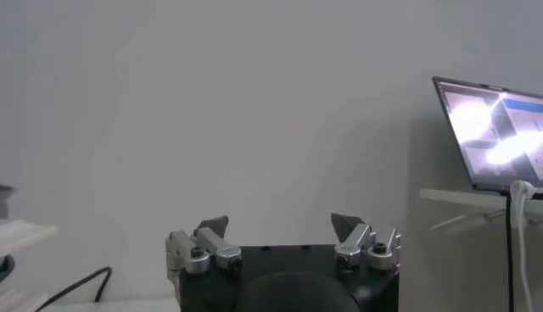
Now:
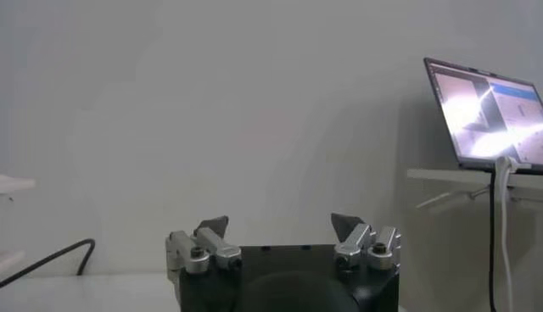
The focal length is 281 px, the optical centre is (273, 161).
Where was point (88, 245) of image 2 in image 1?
[105, 273]
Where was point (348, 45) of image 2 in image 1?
[355, 67]
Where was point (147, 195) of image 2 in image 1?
[161, 222]
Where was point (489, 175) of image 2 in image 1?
[504, 198]
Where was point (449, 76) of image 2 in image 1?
[459, 94]
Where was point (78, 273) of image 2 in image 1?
[96, 300]
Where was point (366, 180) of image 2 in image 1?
[378, 200]
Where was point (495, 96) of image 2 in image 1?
[509, 112]
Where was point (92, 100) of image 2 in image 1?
[109, 132]
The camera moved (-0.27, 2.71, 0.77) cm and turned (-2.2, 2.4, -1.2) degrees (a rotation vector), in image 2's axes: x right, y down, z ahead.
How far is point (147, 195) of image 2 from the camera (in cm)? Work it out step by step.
Match in image 1: (161, 222)
Lens distortion: small
Corrected for the turn = (161, 222) rotated by (2.2, -2.4, 1.2) degrees = (147, 209)
Parallax in y = 209 - 195 = 14 px
Pixels from centre = 209 - 161 = 48 px
Depth = (focal length * move down - pixels from centre * move ahead) / parallax = (281 * 2.71 - 48 * 0.77) / 14 = (761.51 - 36.96) / 14 = 724.55 / 14 = 51.8 cm
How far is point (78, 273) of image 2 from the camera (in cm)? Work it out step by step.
Match in image 1: (96, 300)
Lens distortion: small
Corrected for the turn = (96, 300) rotated by (2.2, -2.4, 1.2) degrees = (80, 287)
Parallax in y = 287 - 273 = 14 px
Pixels from centre = 287 - 161 = 126 px
Depth = (focal length * move down - pixels from centre * move ahead) / parallax = (281 * 2.71 - 126 * 0.77) / 14 = (761.51 - 97.02) / 14 = 664.49 / 14 = 47.5 cm
